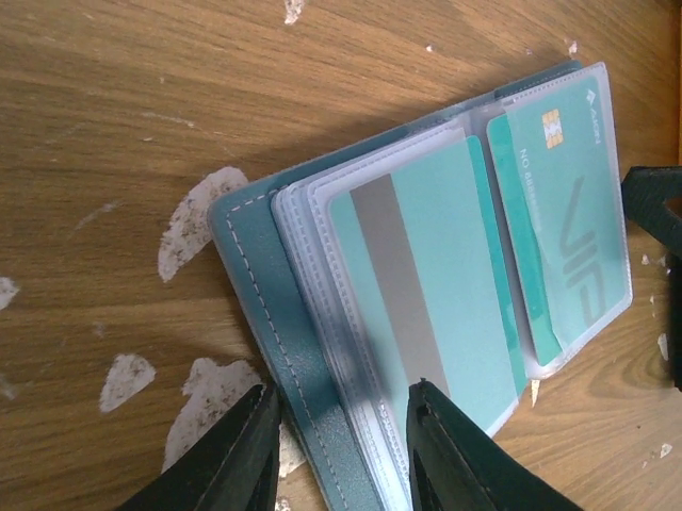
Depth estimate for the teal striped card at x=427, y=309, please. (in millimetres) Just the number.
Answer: 106
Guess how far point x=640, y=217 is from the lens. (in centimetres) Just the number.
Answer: 16.3
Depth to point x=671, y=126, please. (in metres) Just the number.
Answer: 0.223
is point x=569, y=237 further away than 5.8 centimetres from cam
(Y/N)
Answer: Y
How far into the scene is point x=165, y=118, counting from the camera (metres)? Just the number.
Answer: 0.081
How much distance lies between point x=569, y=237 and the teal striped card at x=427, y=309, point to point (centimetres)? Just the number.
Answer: 6.9
